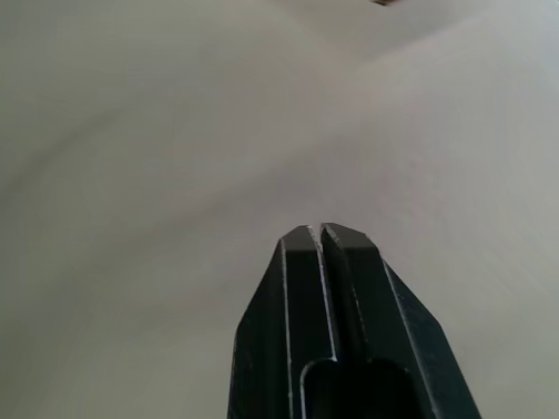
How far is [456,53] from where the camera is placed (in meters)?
0.22

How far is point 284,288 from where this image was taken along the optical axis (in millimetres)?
70

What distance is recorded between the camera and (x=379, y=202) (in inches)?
7.19

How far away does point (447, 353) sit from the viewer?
0.206 ft

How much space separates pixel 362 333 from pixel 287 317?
0.036 ft

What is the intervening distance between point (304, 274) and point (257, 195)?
0.11 m

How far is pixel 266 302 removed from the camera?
0.229ft

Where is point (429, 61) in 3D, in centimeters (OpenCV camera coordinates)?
(7.5, -7.4, 22.0)

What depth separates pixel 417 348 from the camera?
2.44 inches

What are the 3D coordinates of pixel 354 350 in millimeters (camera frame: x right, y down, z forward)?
(11, 20, 63)

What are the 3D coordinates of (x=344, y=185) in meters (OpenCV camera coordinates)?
(0.027, -0.010, 0.186)

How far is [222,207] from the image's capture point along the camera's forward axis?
180 millimetres

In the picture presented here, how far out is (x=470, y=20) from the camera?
0.23 meters

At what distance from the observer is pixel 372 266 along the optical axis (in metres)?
0.07
